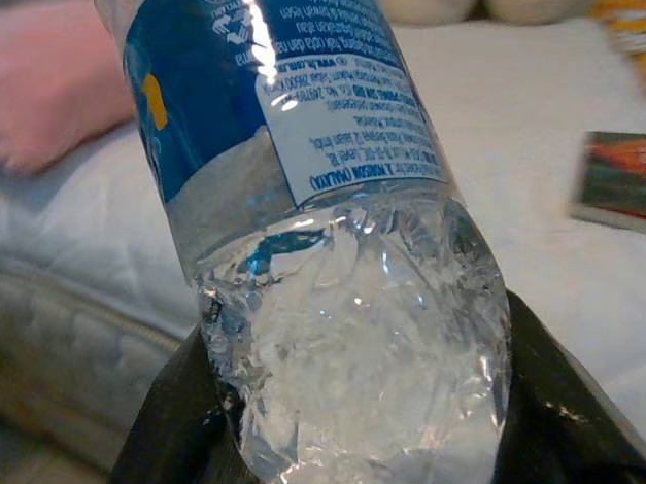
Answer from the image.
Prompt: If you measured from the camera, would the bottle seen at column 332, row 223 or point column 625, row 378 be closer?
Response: the bottle seen at column 332, row 223

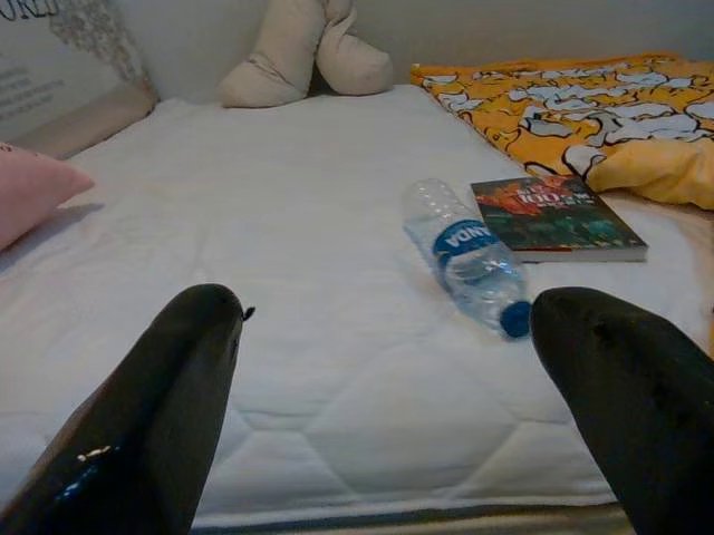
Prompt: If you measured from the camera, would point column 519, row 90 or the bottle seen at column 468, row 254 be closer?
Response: the bottle seen at column 468, row 254

